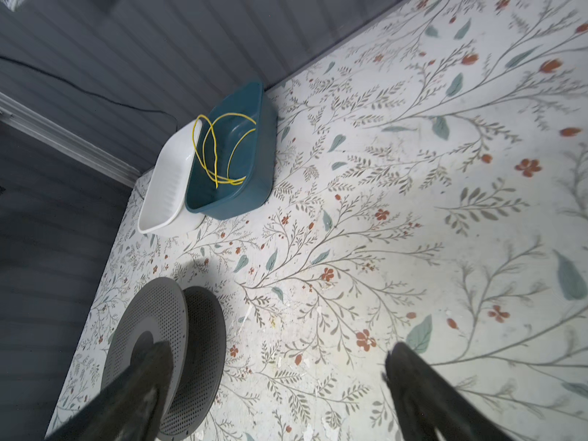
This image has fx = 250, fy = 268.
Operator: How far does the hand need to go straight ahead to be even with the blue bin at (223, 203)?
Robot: 27.8 centimeters.
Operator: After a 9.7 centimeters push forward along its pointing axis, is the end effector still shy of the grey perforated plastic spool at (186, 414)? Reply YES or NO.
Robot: YES.
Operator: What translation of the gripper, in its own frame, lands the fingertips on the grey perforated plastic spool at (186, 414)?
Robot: 12.4 centimeters to the left / 29.0 centimeters down / 12.5 centimeters forward.
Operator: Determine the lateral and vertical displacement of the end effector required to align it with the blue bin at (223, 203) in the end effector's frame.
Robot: 8.1 centimeters to the left / 6.4 centimeters down.
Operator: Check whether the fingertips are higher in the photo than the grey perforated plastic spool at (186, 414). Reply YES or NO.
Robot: YES.
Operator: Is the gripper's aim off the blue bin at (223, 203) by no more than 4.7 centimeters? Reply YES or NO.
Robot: NO.
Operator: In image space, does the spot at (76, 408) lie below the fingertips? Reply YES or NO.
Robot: YES.
